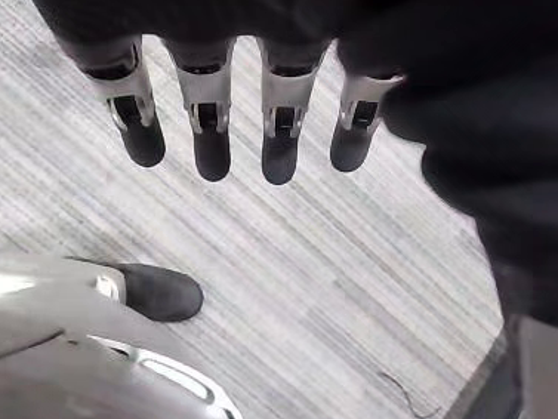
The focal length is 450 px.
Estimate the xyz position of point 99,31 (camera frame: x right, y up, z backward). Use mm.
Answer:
(-39, 38, -103)

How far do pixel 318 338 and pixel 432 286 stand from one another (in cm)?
18.6

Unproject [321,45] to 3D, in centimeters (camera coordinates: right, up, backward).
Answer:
(1.1, 4.1, -12.3)

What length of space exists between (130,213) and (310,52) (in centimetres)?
47.1

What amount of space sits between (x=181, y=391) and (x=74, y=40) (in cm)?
11.4

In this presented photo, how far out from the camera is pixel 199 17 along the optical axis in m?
0.094

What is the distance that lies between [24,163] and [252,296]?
316 mm

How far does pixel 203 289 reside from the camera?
1.834 ft

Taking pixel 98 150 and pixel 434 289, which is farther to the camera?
pixel 434 289

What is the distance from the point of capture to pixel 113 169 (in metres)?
0.559

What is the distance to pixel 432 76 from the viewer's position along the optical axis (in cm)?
6.5

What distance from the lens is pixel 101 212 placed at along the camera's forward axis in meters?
0.546

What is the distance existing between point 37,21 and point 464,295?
66.3cm

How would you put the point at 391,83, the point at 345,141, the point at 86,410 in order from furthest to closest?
the point at 345,141 > the point at 391,83 > the point at 86,410

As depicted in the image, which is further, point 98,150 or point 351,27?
point 98,150

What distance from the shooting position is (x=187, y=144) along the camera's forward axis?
0.590 m

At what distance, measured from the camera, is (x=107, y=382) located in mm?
126

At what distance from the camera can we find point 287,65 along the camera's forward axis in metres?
0.135

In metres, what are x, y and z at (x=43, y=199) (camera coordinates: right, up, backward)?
(-0.280, 0.012, -0.531)

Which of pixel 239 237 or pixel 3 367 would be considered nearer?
pixel 3 367

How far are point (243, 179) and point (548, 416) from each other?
53.5cm

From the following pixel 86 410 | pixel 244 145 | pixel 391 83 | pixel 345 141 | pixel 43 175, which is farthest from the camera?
pixel 244 145

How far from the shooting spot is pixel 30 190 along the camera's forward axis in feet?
1.735
